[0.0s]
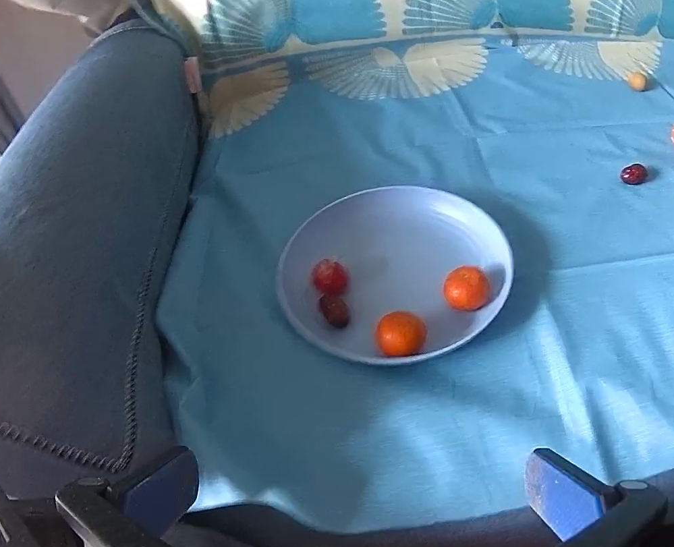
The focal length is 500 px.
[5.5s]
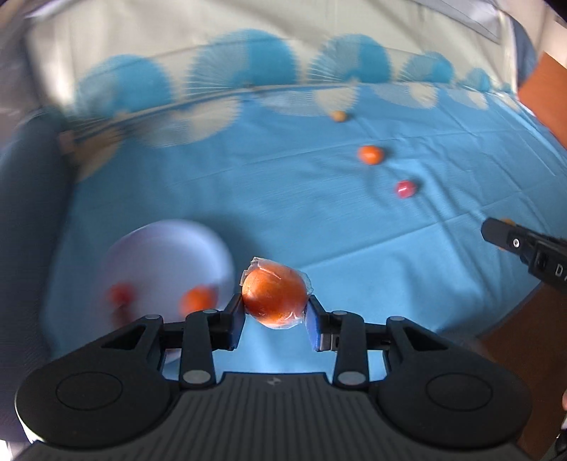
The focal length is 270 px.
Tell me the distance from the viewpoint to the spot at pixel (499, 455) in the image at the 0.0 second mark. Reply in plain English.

Looks like 31.8 centimeters.

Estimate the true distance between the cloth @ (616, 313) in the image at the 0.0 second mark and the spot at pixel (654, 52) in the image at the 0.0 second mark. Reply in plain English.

~54.4 centimeters

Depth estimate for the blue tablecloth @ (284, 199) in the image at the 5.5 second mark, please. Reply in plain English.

Roughly 40.7 centimeters from the viewpoint.

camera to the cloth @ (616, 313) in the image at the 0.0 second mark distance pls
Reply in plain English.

Estimated at 37.1 centimeters.

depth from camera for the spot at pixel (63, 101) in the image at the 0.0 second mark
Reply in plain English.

Around 49.7 centimeters.

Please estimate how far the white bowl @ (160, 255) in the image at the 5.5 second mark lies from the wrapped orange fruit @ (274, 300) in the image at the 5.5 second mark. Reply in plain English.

They're about 26.7 centimeters apart.

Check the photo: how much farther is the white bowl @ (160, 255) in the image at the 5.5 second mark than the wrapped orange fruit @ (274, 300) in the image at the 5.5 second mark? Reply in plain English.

Something like 21.3 centimeters.

